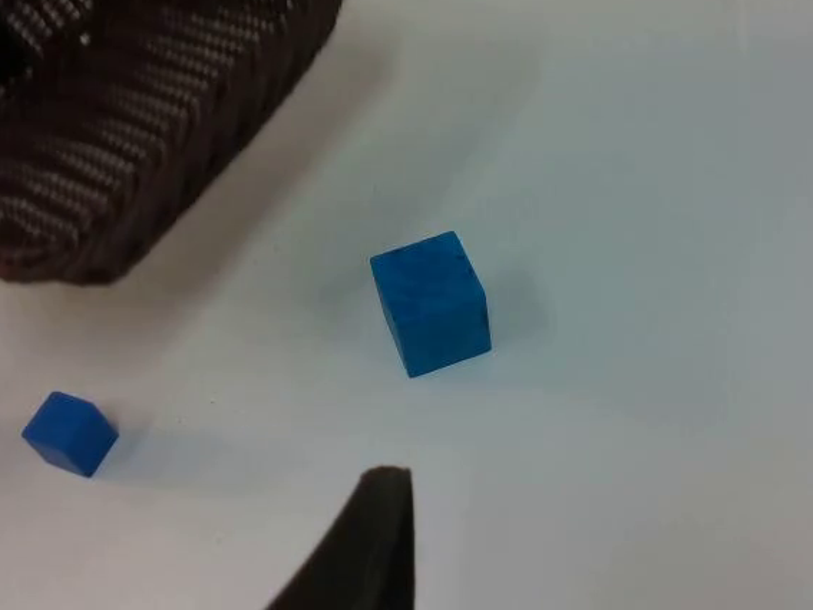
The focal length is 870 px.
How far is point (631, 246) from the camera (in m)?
0.522
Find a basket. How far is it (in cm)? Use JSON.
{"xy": [154, 39], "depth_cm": 60.6}
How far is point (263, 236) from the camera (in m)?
0.556
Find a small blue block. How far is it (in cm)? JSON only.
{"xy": [70, 434], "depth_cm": 43.6}
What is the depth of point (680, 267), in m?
0.507
